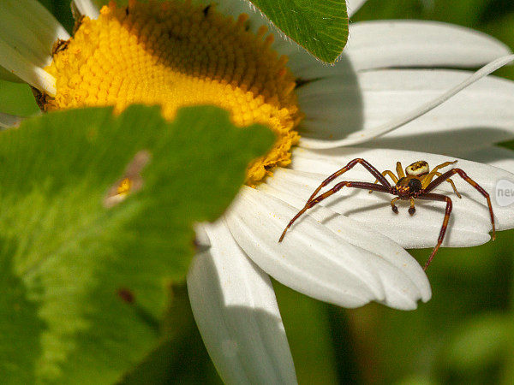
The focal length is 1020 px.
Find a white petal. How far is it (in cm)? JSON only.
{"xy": [426, 215], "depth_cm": 6.0}
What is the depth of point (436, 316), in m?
0.079
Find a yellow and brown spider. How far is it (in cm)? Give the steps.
Position in the image: (403, 190)
Opposite edges: (316, 188), (489, 195)
Apparent size = √((489 - 316)² + (195 - 188)²) = 173 px
Actual size ≈ 1.1 cm
Distance from the camera = focal length × actual size / apparent size = 1020 × 1.1 / 173 = 6.5 cm
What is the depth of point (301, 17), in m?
0.051
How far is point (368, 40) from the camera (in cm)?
7.0
